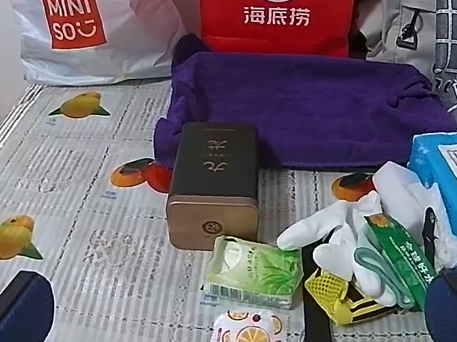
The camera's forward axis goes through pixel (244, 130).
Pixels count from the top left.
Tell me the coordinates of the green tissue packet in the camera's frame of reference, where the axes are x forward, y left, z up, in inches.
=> (14.2, -0.4, -4.1)
